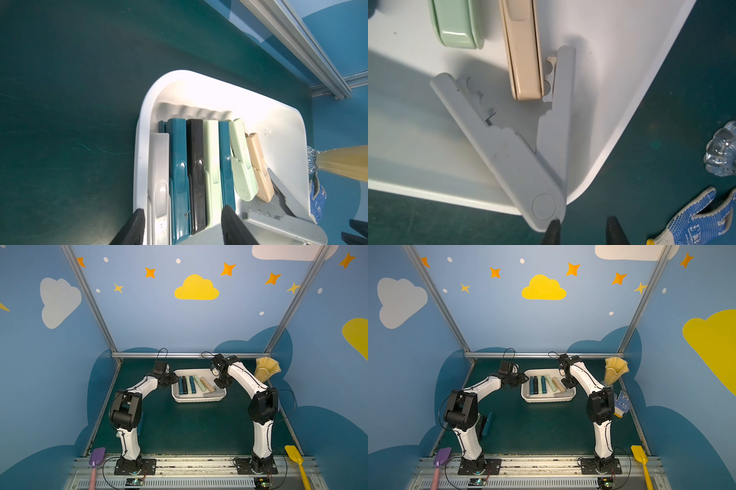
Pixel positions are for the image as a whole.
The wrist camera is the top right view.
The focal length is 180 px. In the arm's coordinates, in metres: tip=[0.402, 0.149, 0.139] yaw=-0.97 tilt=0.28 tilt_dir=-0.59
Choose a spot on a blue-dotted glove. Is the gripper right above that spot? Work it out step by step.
Blue-dotted glove: at (697, 225)
Going straight down, the gripper lands at: (552, 143)
Gap right in the image ≈ 0.265 m
Gap up in the image ≈ -0.184 m
Image right, in the arm's axes = (cos(yaw), sin(yaw)) = (cos(-0.97), sin(-0.97)) = (0.565, -0.825)
Image up, in the arm's axes = (-sin(yaw), cos(yaw)) = (0.825, 0.565)
Move = gap right × image right + gap up × image up = 0.265 × (0.565, -0.825) + (-0.184) × (0.825, 0.565) = (-0.002, -0.323) m
Target = tip + move = (0.402, 0.149) + (-0.002, -0.323) = (0.400, -0.174) m
Distance to move = √((-0.002)² + (-0.323)²) = 0.323 m
Lined up (within 0.02 m)? 0.323 ≥ 0.02, so no
